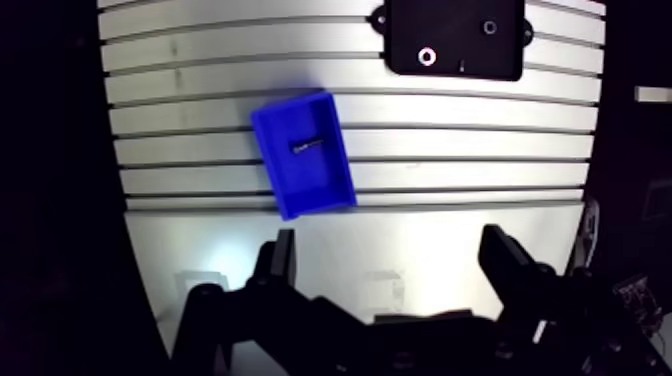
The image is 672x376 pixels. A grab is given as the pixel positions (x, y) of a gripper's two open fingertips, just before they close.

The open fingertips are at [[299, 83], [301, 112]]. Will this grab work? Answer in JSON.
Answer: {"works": true}

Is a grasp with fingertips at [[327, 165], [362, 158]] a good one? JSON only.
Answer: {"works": true}

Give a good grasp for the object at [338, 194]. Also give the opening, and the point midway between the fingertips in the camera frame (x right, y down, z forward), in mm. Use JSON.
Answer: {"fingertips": [[262, 167], [284, 161]], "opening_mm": 31, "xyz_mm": [-64, -37, 513]}

